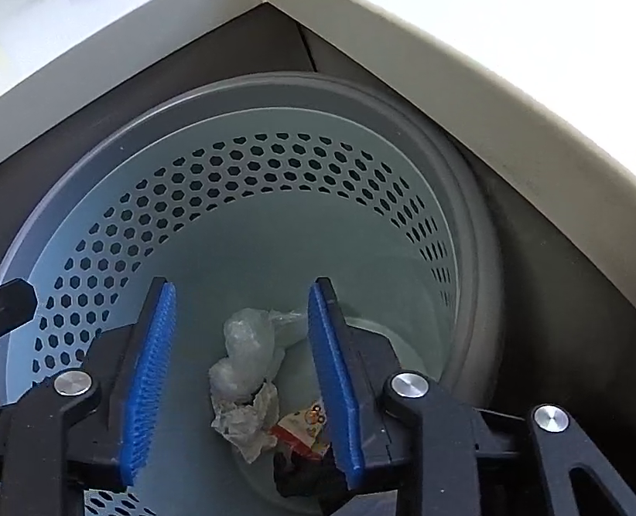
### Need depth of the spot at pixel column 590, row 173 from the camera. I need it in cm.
9.8 cm, roughly.

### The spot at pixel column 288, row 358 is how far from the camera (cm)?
It's 40.2 cm away.

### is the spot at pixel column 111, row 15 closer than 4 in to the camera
nope

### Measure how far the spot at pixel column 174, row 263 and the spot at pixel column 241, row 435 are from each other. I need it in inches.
About 6.1 in, straight-line.

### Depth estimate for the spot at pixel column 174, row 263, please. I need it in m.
It's 0.343 m away.

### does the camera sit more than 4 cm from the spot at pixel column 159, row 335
yep

